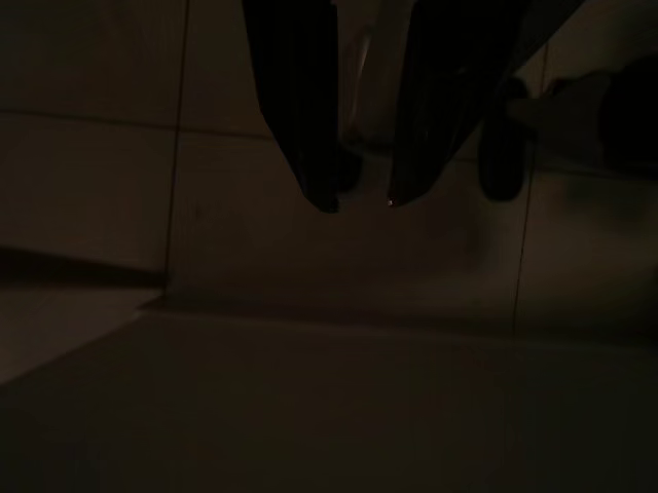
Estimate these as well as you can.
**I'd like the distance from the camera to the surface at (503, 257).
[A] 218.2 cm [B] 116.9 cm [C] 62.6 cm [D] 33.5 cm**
C

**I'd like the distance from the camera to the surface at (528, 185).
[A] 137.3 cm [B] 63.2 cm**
B

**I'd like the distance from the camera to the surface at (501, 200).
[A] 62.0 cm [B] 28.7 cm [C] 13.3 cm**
A

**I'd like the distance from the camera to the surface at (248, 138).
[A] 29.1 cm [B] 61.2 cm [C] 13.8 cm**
B

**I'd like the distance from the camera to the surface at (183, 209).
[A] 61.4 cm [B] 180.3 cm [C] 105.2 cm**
A

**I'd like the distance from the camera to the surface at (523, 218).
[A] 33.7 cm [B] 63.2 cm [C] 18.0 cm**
B

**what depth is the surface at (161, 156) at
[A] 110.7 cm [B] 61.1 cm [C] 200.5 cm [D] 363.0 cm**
B

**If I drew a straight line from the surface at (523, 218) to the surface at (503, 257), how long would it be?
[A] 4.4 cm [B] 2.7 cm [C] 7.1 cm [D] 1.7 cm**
C

